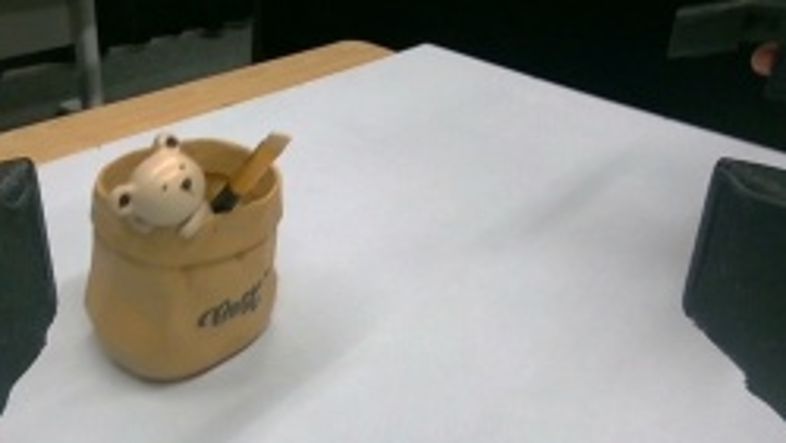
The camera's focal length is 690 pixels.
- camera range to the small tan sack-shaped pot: 26.0 centimeters
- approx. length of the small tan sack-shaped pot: 10.7 centimeters
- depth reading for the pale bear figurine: 23.6 centimeters
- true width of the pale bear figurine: 3.1 centimeters
